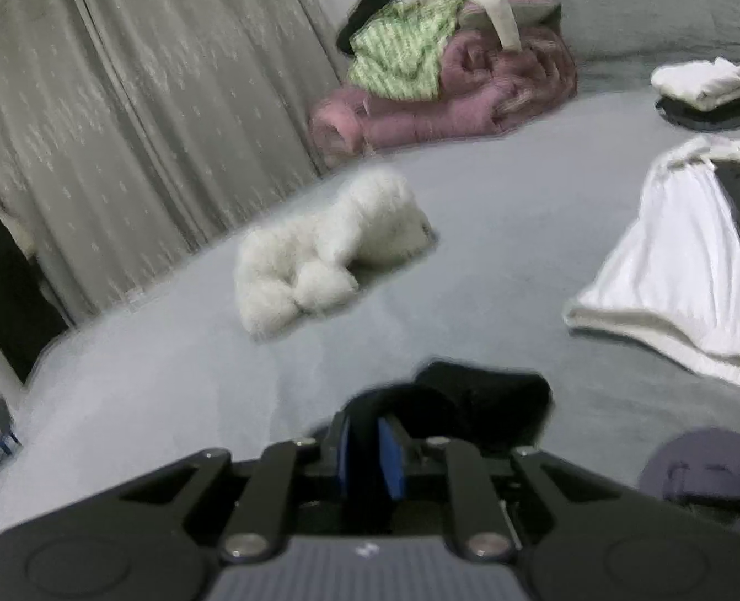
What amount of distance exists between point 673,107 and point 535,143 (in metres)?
0.315

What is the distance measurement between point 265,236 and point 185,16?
2.266 meters

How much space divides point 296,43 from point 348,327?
244.6 centimetres

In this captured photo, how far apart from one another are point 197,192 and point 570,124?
195.5 cm

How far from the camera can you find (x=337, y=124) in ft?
6.479

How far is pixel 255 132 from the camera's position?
221.1 cm

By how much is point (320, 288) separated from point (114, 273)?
2070 mm

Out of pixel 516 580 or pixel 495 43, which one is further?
pixel 495 43

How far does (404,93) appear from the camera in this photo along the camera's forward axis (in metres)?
1.110

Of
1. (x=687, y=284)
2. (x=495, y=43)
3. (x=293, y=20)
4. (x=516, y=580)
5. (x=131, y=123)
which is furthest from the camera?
(x=293, y=20)

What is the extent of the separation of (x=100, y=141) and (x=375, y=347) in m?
2.280

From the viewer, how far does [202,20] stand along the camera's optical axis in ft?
6.188

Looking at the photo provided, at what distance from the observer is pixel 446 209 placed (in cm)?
62.4

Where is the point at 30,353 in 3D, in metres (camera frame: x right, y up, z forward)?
(-1.724, -0.233, 1.546)

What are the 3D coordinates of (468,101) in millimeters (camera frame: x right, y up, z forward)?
(263, 539, 995)

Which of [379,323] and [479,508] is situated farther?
[379,323]

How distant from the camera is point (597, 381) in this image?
0.732 ft

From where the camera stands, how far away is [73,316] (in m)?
1.930

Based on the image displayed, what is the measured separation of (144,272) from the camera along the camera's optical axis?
2076 millimetres

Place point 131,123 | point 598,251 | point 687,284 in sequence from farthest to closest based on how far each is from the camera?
1. point 131,123
2. point 598,251
3. point 687,284

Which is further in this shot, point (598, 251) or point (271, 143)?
point (271, 143)

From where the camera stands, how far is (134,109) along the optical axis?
1841 mm

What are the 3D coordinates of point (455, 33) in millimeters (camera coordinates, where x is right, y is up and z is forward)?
(237, 744, 953)
